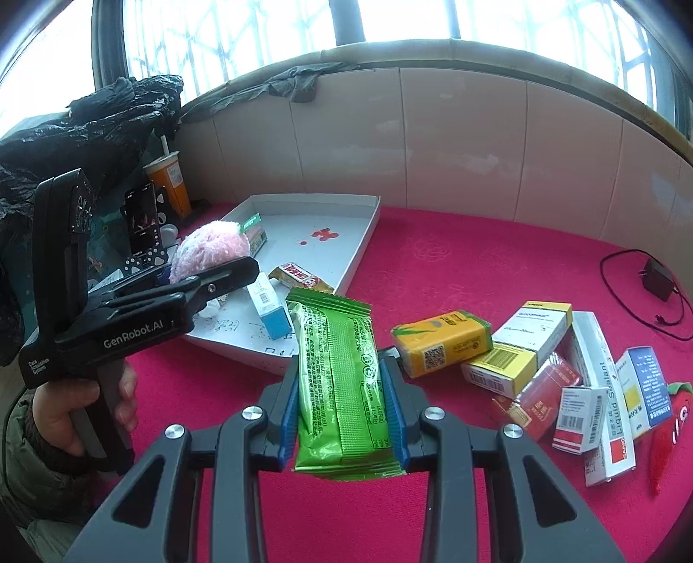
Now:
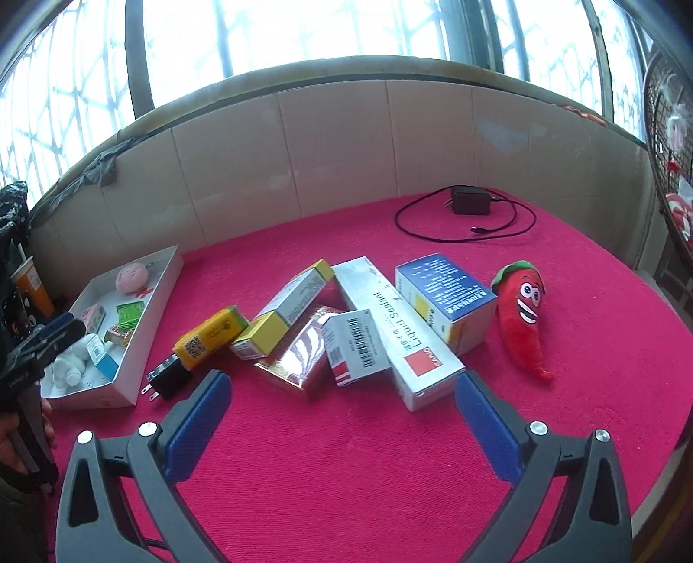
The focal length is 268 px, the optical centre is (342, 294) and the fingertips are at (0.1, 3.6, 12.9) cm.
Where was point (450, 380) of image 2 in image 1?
[624, 473]
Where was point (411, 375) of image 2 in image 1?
[609, 461]
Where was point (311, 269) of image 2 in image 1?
[561, 313]
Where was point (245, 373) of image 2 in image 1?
[469, 398]
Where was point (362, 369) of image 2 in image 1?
[587, 444]
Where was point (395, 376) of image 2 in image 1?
[596, 455]
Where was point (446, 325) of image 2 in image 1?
[643, 426]
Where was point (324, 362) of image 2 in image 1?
[553, 420]
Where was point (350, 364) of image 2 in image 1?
[584, 438]
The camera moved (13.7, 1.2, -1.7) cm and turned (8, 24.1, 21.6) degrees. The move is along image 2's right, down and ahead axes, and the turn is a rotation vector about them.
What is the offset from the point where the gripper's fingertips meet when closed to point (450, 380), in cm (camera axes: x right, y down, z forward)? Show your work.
In image 1: (624, 473)
Lens distortion: too large to triangulate
Depth by eye ~ 17.0 cm
Right of the camera ~ 7.6 cm
Down from the camera ~ 6.0 cm
From the fingertips = (right, down, depth) - fingertips = (7.6, 6.0, 17.0) - (0.1, 3.6, 12.9) = (7.5, 2.4, 4.1) cm
Between the fingers? no
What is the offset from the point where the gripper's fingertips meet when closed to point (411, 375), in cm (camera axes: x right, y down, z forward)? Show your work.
In image 1: (609, 461)
Lens distortion: too large to triangulate
Depth by eye ~ 17.2 cm
Right of the camera ~ 4.7 cm
Down from the camera ~ 5.5 cm
From the fingertips = (right, down, depth) - fingertips = (4.7, 5.5, 17.2) - (0.1, 3.6, 12.9) = (4.6, 1.9, 4.3) cm
Between the fingers? no
